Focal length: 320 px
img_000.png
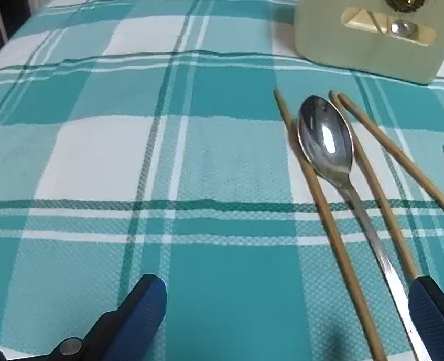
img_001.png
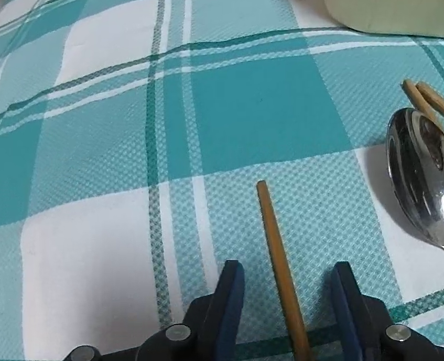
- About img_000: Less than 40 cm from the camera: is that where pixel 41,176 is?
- Yes.
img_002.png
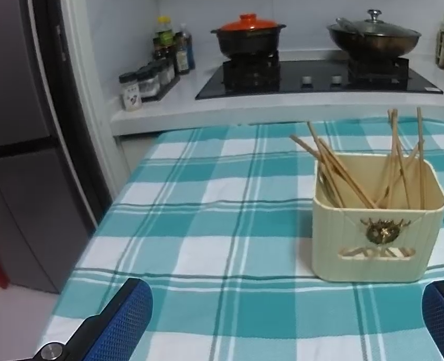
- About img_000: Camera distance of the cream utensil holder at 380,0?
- 22.1 cm.
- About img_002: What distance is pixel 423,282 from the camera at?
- 35.1 cm.
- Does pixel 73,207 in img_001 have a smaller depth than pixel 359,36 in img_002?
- Yes.
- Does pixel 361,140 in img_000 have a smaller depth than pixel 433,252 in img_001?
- No.
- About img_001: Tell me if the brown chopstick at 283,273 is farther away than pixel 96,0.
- No.
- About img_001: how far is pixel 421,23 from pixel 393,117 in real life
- 10.6 cm.
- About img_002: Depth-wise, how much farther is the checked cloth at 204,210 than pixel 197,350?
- 22.6 cm.
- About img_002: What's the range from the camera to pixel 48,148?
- 92.6 cm.
